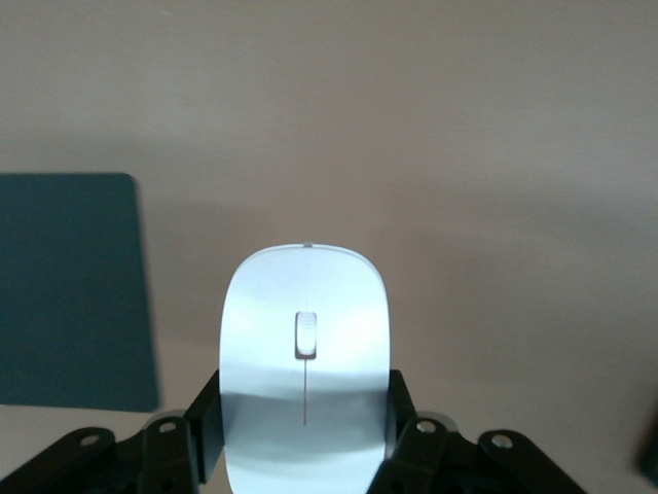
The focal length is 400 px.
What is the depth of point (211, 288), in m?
0.318
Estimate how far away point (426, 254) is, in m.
0.299
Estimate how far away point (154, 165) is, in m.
0.300
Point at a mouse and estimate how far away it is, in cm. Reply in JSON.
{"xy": [304, 333], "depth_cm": 12.8}
